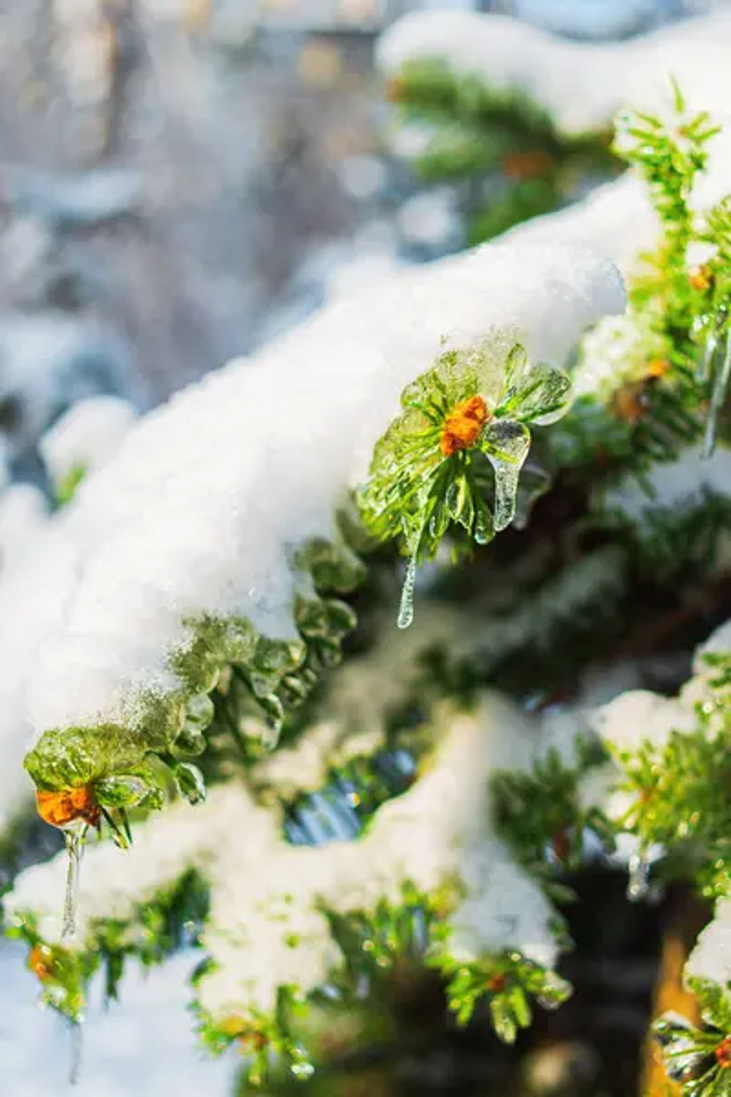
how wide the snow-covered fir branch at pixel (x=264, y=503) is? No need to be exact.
5cm
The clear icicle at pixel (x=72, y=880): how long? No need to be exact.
2cm
